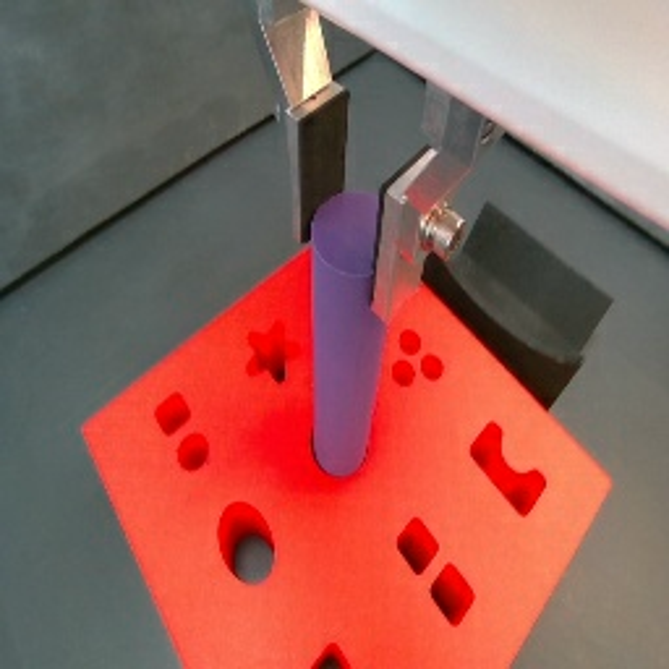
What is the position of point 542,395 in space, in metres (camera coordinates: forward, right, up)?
(0.288, 0.152, -0.031)

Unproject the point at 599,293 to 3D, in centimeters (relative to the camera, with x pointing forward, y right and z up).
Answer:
(32.6, 21.9, 2.6)

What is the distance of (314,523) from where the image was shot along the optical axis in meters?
0.228

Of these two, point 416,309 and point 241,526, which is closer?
point 241,526

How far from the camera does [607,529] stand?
27.8 centimetres

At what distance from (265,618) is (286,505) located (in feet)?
0.146

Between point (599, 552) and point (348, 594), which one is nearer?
point (348, 594)

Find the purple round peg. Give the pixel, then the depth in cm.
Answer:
[341, 341], 16.7 cm

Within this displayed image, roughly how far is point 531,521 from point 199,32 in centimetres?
45.1

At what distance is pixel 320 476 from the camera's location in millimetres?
240

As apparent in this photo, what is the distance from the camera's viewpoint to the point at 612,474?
29.6 centimetres

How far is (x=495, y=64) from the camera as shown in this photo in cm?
6.3

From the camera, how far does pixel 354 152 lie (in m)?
0.457

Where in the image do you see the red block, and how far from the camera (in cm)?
(335, 565), 21.9 cm

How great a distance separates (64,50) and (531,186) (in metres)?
0.469

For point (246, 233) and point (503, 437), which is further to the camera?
point (246, 233)

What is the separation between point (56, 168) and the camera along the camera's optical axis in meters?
0.368

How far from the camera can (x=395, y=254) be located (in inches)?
4.95

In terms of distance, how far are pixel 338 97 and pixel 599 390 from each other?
299mm
